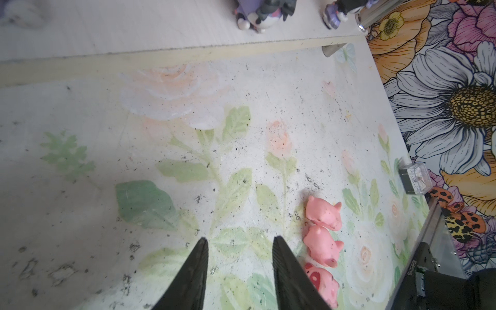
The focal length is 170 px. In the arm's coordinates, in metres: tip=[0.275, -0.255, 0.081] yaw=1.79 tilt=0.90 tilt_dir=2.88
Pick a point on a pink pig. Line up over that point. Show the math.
Pink pig: pixel (323, 213)
Where the gripper would land: (199, 234)
Offset right in the image: about 0.136 m
Offset up in the image: about 0.014 m
Image right, in the arm's axes = (cos(yaw), sin(yaw)) = (cos(1.79), sin(1.79)) = (-0.217, 0.976)
Image up, in the arm's axes = (-sin(yaw), cos(yaw)) = (-0.976, -0.217)
Move = offset right * image right + offset up * image up = 0.136 * (-0.217, 0.976) + 0.014 * (-0.976, -0.217) = (-0.043, 0.130) m
Target = tip + move = (0.275, -0.255) + (-0.043, 0.130) = (0.232, -0.125) m
Length of the move = sqrt((-0.043)^2 + 0.130^2) = 0.137 m
Lined up to begin with (within 0.02 m)? 0.137 >= 0.02, so no
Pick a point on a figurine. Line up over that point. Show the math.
Figurine: pixel (323, 280)
Where the gripper would land: (199, 234)
Offset right in the image: about 0.122 m
Offset up in the image: about -0.046 m
Image right, in the arm's axes = (cos(yaw), sin(yaw)) = (cos(1.79), sin(1.79)) = (-0.217, 0.976)
Image up, in the arm's axes = (-sin(yaw), cos(yaw)) = (-0.976, -0.217)
Move = offset right * image right + offset up * image up = 0.122 * (-0.217, 0.976) + (-0.046) * (-0.976, -0.217) = (0.018, 0.129) m
Target = tip + move = (0.275, -0.255) + (0.018, 0.129) = (0.293, -0.126) m
Length of the move = sqrt(0.018^2 + 0.129^2) = 0.130 m
Lined up to begin with (within 0.02 m)? 0.130 >= 0.02, so no
